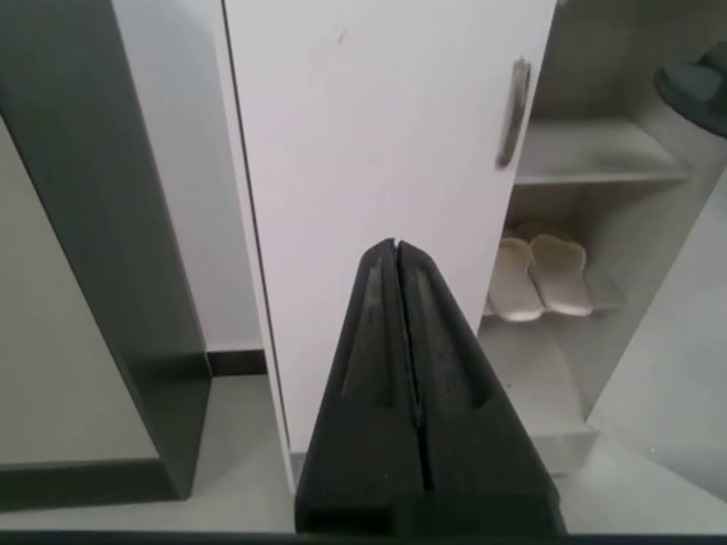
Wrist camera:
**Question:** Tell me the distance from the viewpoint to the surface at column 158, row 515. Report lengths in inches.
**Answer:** 32.6 in

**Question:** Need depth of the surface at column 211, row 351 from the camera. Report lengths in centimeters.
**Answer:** 99.6 cm

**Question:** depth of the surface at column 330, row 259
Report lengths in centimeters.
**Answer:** 52.1 cm

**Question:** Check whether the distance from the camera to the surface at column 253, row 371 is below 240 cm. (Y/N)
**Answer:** Y

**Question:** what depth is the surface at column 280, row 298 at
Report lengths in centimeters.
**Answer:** 54.9 cm

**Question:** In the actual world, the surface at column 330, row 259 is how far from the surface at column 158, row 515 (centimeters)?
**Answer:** 60.5 cm

